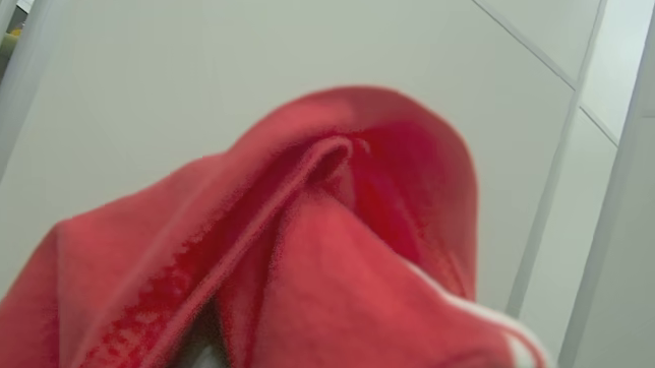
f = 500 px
Input: Which is more close to camera, pixel (600, 78) or pixel (647, 288)?
Output: pixel (647, 288)
Input: between pixel (305, 32) and pixel (580, 307) which is further from camera
Output: pixel (580, 307)
Input: Work out which of pixel (538, 283) and pixel (432, 7) is closer to the camera.
Output: pixel (432, 7)
